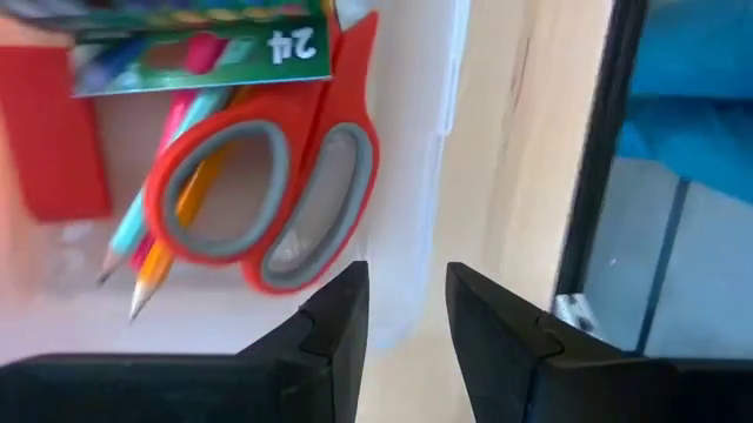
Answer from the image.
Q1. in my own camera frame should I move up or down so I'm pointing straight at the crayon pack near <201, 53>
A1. Move up in the image.

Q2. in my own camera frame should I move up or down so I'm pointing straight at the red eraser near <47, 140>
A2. Move up in the image.

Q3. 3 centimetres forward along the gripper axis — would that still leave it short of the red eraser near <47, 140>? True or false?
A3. false

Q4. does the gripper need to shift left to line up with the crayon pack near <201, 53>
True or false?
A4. true

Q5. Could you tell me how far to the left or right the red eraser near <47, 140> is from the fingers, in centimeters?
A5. That's 10.9 centimetres left.

